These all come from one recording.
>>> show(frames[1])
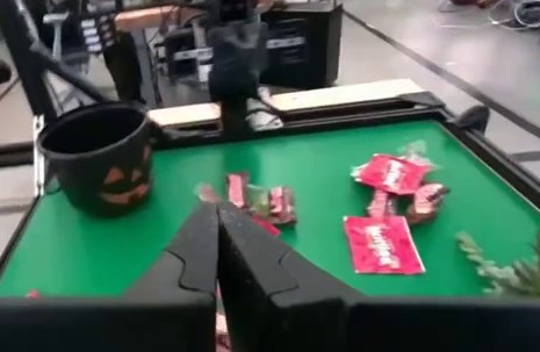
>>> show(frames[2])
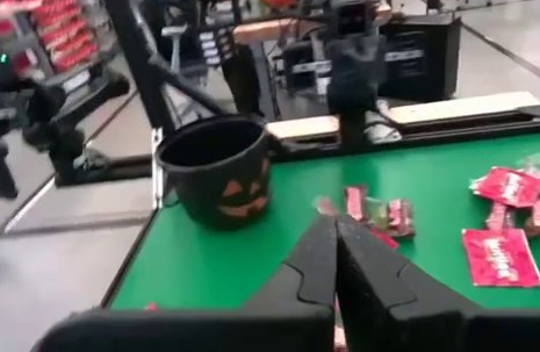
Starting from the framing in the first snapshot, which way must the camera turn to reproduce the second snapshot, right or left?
Left
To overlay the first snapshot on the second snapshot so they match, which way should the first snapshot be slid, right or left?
Right
